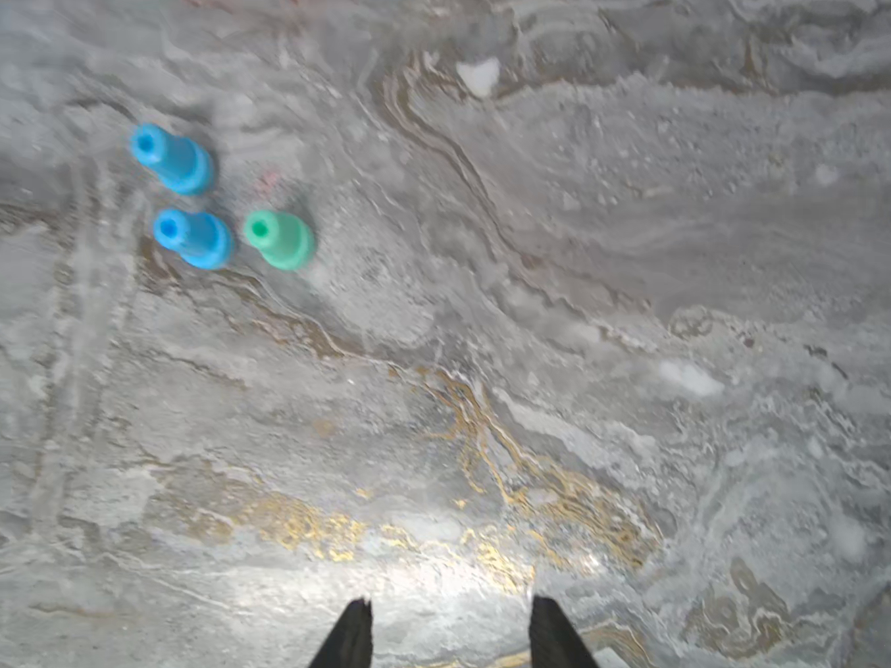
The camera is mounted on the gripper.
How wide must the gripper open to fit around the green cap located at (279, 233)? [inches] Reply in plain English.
The width of the green cap located at (279, 233) is 1.3 in.
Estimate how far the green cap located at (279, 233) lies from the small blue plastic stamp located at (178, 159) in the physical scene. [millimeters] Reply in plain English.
Going straight from the small blue plastic stamp located at (178, 159) to the green cap located at (279, 233) covers 62 mm.
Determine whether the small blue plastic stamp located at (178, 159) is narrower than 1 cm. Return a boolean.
false
